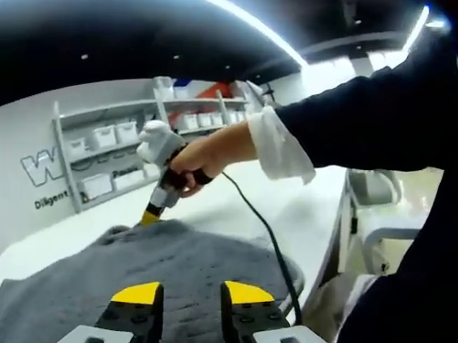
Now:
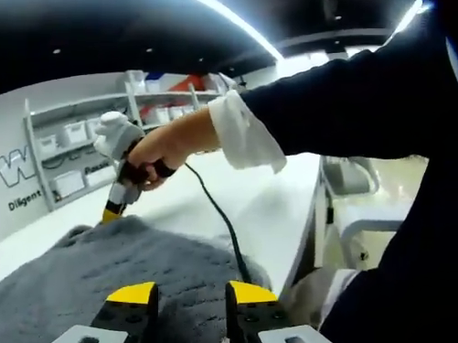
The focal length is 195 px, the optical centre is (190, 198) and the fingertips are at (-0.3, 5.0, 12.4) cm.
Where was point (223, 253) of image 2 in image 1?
[263, 252]
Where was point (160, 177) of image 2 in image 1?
[198, 184]
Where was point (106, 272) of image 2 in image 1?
[151, 268]
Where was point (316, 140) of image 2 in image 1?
[342, 154]
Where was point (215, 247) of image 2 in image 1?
[255, 246]
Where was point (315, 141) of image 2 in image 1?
[342, 155]
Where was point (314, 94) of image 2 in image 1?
[343, 110]
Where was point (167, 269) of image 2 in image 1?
[213, 265]
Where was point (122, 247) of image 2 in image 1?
[164, 246]
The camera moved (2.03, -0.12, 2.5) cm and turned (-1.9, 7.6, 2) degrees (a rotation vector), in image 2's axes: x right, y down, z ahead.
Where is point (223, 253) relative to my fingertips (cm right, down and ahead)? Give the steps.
In image 1: (263, 252)
Lens distortion: too large to triangulate
Depth by eye: about 16.6 cm
Right of the camera: about 2.9 cm
Down from the camera: about 4.9 cm
From the fingertips = (right, down, depth) - fingertips = (2.9, 4.9, 16.6) - (-0.3, 5.0, 12.4) = (3.2, -0.1, 4.2) cm
Between the fingers? no
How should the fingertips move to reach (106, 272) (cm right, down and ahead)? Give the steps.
In image 1: (151, 268)
Lens distortion: too large to triangulate
Depth by eye: about 18.3 cm
Right of the camera: about -9.0 cm
Down from the camera: about 7.8 cm
From the fingertips = (right, down, depth) - fingertips = (-9.0, 7.8, 18.3) - (-0.3, 5.0, 12.4) = (-8.7, 2.8, 5.9) cm
Between the fingers? no
